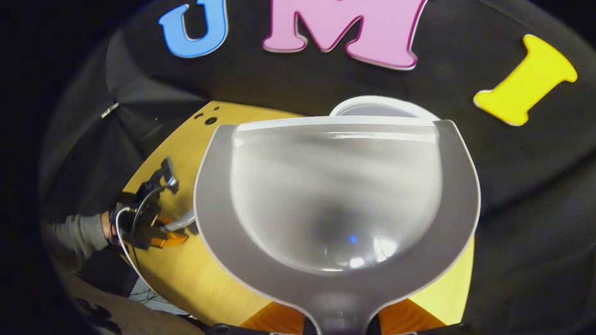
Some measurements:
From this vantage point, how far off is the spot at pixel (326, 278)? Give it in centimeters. 11.9 cm.
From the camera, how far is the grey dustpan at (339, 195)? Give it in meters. The camera is 0.150 m from the grey dustpan at (339, 195).
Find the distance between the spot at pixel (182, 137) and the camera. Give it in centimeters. Maybe 64.7 cm.
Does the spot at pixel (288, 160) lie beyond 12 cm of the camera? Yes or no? Yes.
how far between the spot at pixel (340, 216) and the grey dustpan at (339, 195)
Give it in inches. Looks like 0.7 in.
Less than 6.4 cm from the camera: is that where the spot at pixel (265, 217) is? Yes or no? No.
